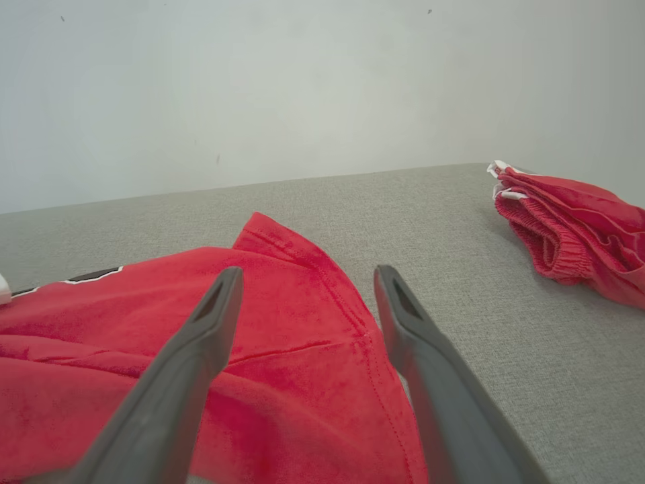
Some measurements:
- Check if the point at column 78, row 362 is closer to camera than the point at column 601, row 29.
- yes
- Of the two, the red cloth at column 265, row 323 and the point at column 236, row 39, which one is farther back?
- the point at column 236, row 39
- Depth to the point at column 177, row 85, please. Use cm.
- 57.0 cm
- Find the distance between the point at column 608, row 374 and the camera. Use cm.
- 18.8 cm
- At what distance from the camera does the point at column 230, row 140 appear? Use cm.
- 61.7 cm
